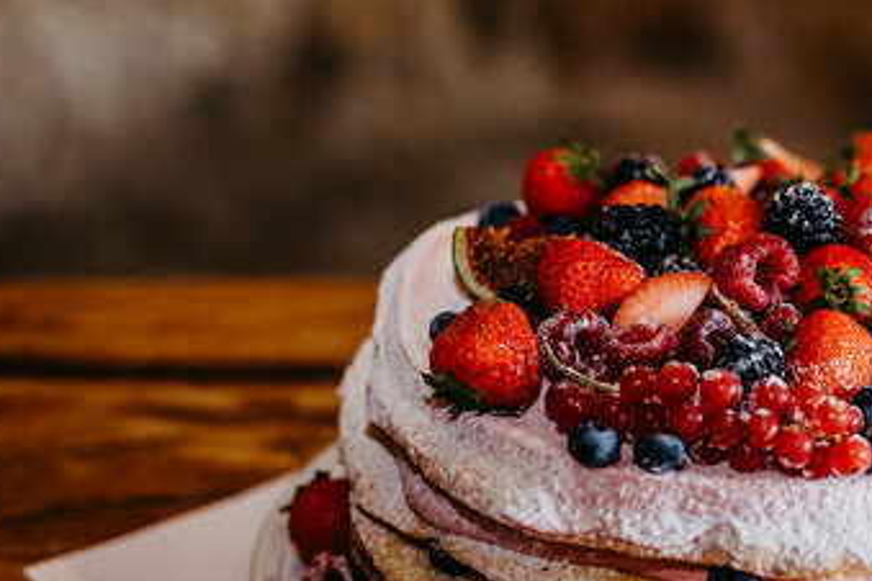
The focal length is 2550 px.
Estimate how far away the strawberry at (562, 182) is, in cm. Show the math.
Edges: (520, 182), (603, 182)
Physical span ≈ 2.6 cm
Span in the image = 603 − 520 = 83 px
Distance from the camera = focal length × physical span ÷ span in the image = 2550 × 2.6 ÷ 83 = 79.9 cm
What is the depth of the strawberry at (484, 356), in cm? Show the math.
Edges: (424, 376), (543, 376)
Physical span ≈ 3.3 cm
Span in the image = 543 − 424 = 119 px
Distance from the camera = focal length × physical span ÷ span in the image = 2550 × 3.3 ÷ 119 = 70.7 cm
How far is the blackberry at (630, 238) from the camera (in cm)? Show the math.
Edges: (591, 234), (679, 234)
Physical span ≈ 2.6 cm
Span in the image = 679 − 591 = 88 px
Distance from the camera = focal length × physical span ÷ span in the image = 2550 × 2.6 ÷ 88 = 75.3 cm
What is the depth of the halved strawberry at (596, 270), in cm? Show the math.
Edges: (532, 274), (646, 274)
Physical span ≈ 3.3 cm
Span in the image = 646 − 532 = 114 px
Distance from the camera = focal length × physical span ÷ span in the image = 2550 × 3.3 ÷ 114 = 73.8 cm
